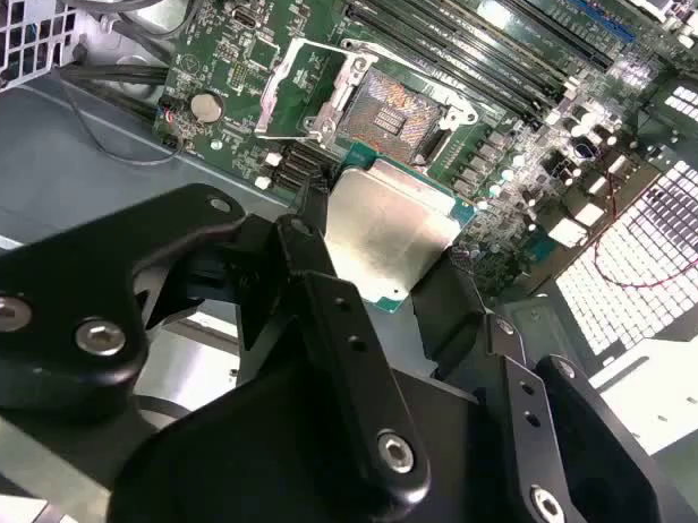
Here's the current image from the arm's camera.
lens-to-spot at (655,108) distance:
28 cm
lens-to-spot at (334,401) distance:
7 cm
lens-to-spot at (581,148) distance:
31 cm
